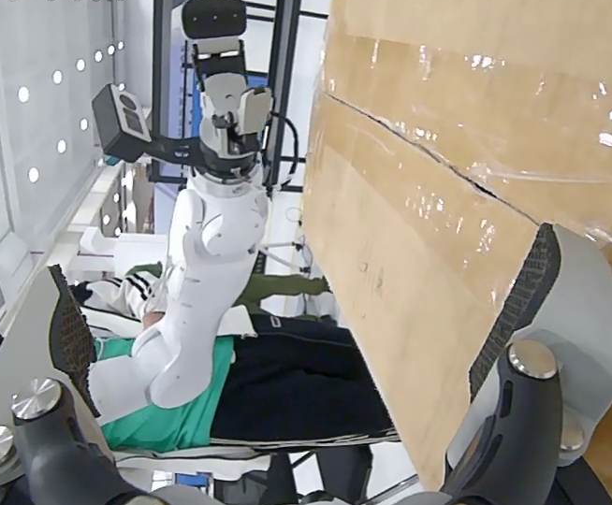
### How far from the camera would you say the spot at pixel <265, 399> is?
approximately 106 cm

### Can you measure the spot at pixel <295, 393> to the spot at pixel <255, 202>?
approximately 69 cm

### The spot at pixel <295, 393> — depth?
approximately 108 cm

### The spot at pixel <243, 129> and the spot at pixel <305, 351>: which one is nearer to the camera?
the spot at pixel <243, 129>

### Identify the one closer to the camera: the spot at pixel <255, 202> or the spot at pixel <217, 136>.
the spot at pixel <217, 136>

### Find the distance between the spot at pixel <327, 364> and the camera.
approximately 114 cm

